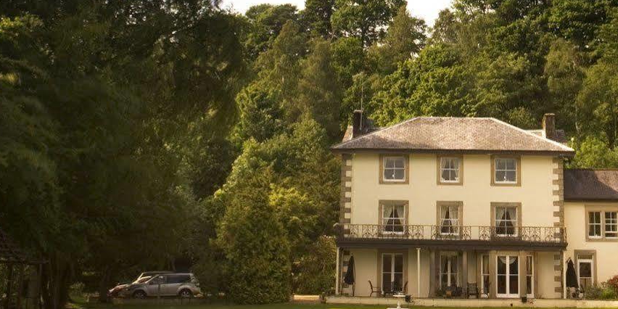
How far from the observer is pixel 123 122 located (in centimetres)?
1942

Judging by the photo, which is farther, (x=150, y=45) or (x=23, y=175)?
(x=150, y=45)

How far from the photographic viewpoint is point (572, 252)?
117ft

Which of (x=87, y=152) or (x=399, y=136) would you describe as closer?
(x=87, y=152)

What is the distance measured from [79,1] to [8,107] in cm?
507

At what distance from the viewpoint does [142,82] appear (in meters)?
22.1

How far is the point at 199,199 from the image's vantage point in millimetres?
53390

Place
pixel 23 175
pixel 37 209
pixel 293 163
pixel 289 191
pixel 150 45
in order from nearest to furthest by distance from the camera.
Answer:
pixel 23 175 → pixel 37 209 → pixel 150 45 → pixel 289 191 → pixel 293 163

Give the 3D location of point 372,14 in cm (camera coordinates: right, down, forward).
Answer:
(565, -1246, 7364)

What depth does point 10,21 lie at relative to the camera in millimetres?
15954

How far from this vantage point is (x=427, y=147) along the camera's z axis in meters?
35.4

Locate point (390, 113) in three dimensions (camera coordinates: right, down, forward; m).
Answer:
(5.37, -2.67, 54.46)

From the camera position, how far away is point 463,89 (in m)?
52.5

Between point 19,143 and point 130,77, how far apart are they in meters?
5.88

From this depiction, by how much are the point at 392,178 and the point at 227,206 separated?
714 centimetres

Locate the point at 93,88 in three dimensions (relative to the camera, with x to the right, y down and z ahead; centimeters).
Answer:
(-436, -141, 1835)

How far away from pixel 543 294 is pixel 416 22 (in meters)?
36.3

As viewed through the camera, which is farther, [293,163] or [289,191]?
[293,163]

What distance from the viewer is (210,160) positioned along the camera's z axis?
5446 centimetres

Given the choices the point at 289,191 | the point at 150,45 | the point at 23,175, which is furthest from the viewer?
the point at 289,191

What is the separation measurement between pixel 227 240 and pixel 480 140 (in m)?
11.5

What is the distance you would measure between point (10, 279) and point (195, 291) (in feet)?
62.5

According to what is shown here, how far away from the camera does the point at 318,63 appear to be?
6139 centimetres
